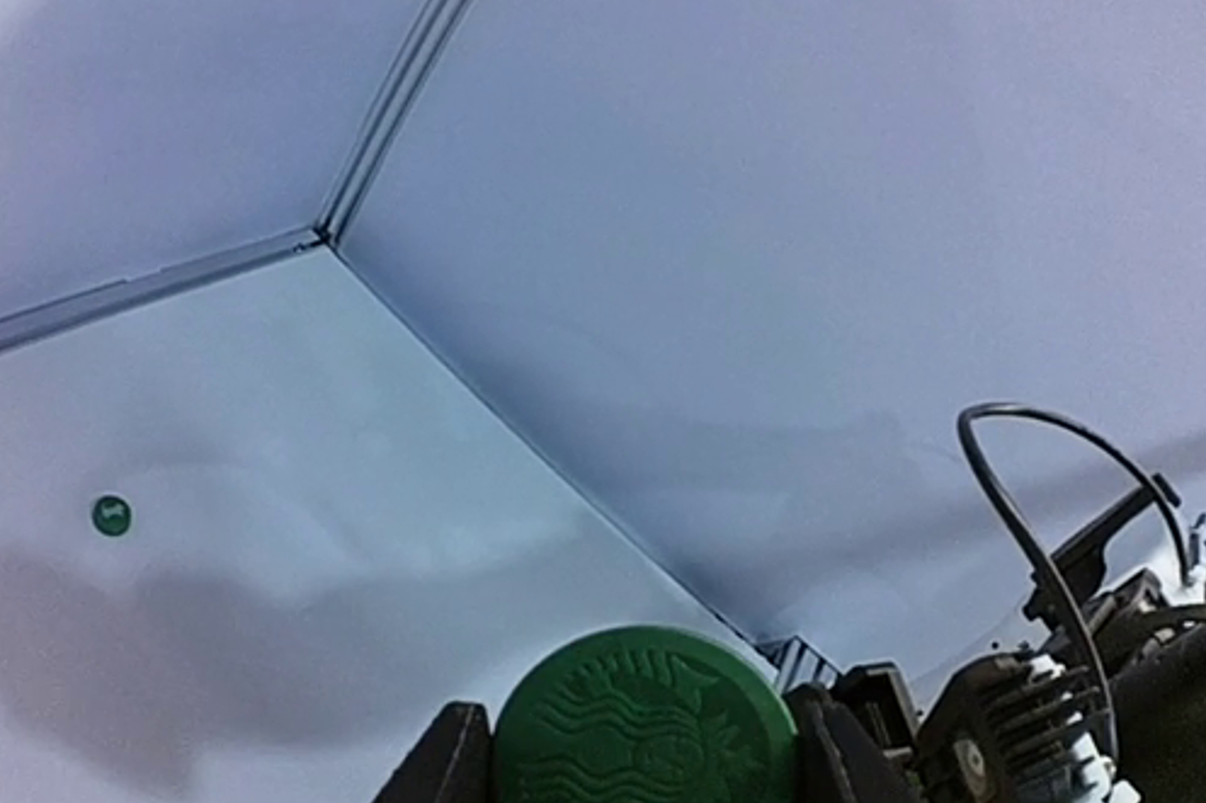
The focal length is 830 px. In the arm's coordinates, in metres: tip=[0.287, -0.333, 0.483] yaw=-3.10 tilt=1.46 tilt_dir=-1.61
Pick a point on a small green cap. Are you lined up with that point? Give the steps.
Small green cap: at (644, 741)
Where the gripper would land if it went straight down: (644, 745)
Gap right in the picture ≈ -0.004 m
Gap up in the picture ≈ -0.003 m
Picture right, in the arm's axes = (cos(yaw), sin(yaw)) = (cos(-3.10), sin(-3.10)) = (-0.999, -0.042)
Picture up, in the arm's axes = (-sin(yaw), cos(yaw)) = (0.042, -0.999)
Move = gap right × picture right + gap up × picture up = -0.004 × (-0.999, -0.042) + (-0.003) × (0.042, -0.999) = (0.004, 0.003) m
Target = tip + move = (0.287, -0.333) + (0.004, 0.003) = (0.291, -0.330) m
Length of the move = √(0.004² + 0.003²) = 0.005 m
Lined up (within 0.02 m)? 0.005 < 0.02, so yes
